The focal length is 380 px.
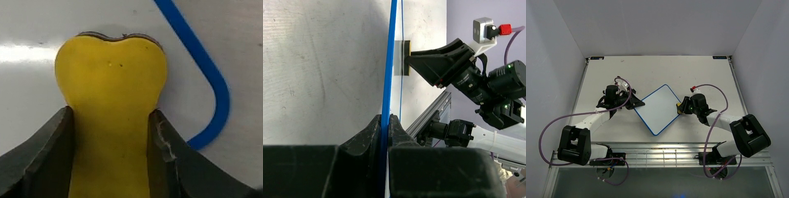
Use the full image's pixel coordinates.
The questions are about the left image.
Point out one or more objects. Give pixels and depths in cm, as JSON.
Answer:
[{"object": "yellow eraser", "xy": [109, 129], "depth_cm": 14.3}]

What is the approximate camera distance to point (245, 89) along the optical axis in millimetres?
157

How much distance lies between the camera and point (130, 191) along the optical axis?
151mm

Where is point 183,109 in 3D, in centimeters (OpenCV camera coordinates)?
(2.3, 0.4, 16.9)

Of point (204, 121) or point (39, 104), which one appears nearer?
point (204, 121)

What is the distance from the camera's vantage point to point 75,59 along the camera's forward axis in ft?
0.443

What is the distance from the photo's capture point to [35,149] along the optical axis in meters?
0.101

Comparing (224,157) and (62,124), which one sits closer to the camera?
(62,124)

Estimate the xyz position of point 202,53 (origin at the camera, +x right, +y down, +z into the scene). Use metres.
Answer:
(0.030, -0.020, 0.163)

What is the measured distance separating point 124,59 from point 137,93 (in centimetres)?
1.3

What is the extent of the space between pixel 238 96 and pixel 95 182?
6.7cm

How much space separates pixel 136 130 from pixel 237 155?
0.047 m

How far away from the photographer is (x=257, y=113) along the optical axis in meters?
0.156

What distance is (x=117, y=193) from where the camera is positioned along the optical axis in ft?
0.496

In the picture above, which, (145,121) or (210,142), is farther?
(210,142)

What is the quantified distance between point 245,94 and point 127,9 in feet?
0.217

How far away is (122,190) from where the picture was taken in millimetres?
151

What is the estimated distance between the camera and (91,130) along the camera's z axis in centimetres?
14.3
